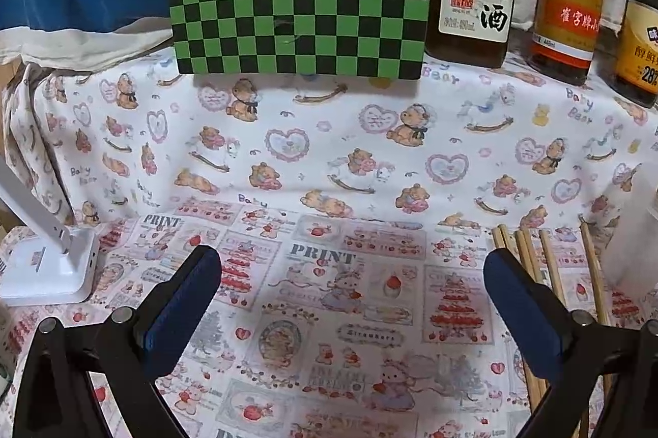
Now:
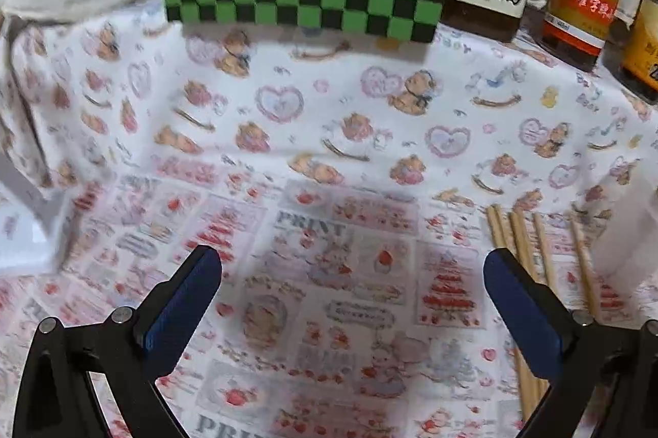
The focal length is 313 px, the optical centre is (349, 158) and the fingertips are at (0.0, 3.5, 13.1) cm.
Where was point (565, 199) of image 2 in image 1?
[571, 213]
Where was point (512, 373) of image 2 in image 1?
[521, 385]
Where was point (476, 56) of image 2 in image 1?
[464, 85]
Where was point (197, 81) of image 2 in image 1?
[210, 126]
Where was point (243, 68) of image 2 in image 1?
[252, 113]
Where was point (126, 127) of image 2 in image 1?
[147, 170]
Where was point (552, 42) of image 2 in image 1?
[541, 61]
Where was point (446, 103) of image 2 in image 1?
[441, 132]
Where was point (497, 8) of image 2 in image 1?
[483, 36]
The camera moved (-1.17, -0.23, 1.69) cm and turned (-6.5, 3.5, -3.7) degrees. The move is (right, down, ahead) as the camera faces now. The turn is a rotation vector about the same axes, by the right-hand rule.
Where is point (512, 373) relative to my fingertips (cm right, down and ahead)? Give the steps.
Same point in image 1: (521, 385)
Lens distortion: large, but it mostly cancels out here
With the camera's turn undone = (521, 385) rotated by (6.5, -3.5, 3.7) degrees = (474, 338)
Shift in x = 474 − 512 = -38 px
Pixels from centre = 474 − 349 = 125 px
Depth = (focal length × move right − pixels from centre × move ahead) / shift = (313 × (-1.17) − 125 × 1.69) / (-38) = (-366.21 − 211.25) / (-38) = -577.46 / (-38) = 15.2 cm
Right of the camera ≈ 11.0 cm
Down from the camera ≈ 14.5 cm
From the fingertips = (right, down, depth) − fingertips = (11.0, 14.5, 15.2) − (0.0, 3.5, 13.1) = (11.0, 11.0, 2.1) cm
Between the fingers? no
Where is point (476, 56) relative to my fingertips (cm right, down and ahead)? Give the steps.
Same point in image 1: (464, 85)
Lens distortion: too large to triangulate
Estimated depth ≈ 19.3 cm
Right of the camera ≈ 8.6 cm
Down from the camera ≈ -7.0 cm
From the fingertips = (right, down, depth) − fingertips = (8.6, -7.0, 19.3) − (0.0, 3.5, 13.1) = (8.6, -10.5, 6.2) cm
Between the fingers? no
